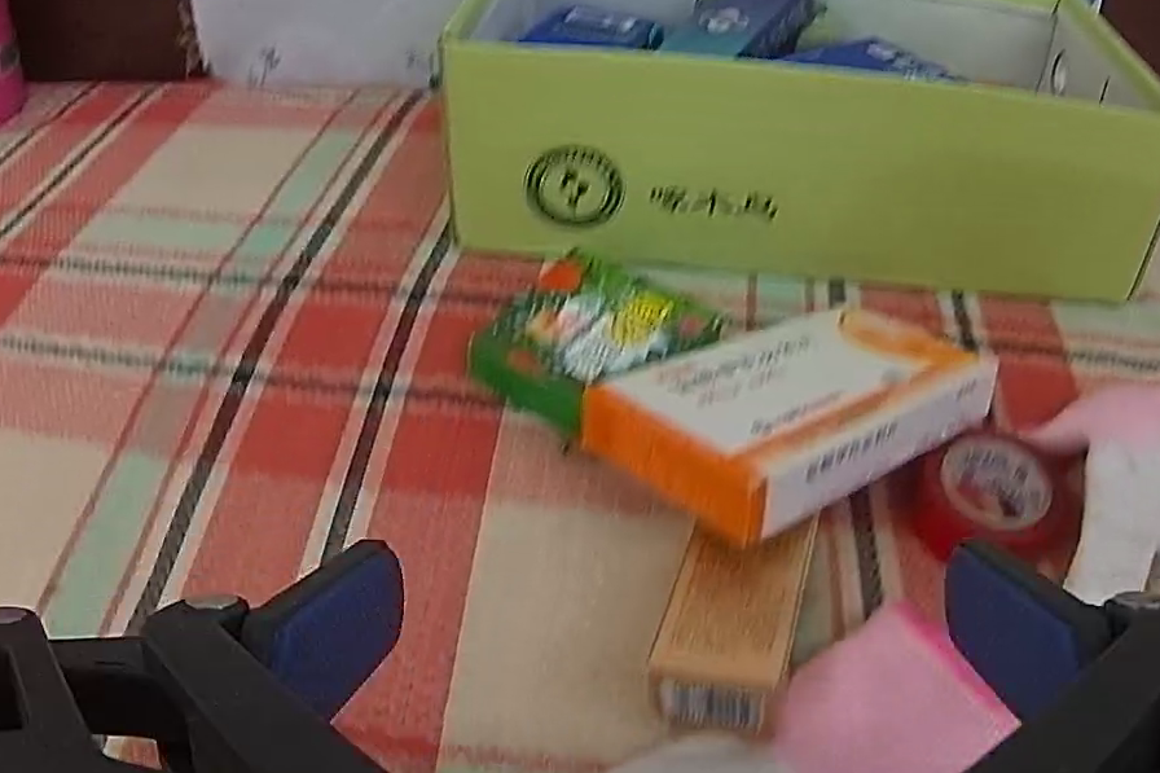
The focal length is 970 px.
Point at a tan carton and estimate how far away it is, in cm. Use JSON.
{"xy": [730, 629], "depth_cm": 22.2}
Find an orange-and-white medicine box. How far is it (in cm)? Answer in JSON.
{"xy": [790, 422], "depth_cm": 24.9}
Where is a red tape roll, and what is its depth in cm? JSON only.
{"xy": [996, 496], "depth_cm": 27.0}
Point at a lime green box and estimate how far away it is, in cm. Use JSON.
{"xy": [814, 190], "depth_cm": 34.4}
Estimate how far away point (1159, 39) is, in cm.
46.2
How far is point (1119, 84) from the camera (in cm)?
37.7
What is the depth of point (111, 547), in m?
0.25
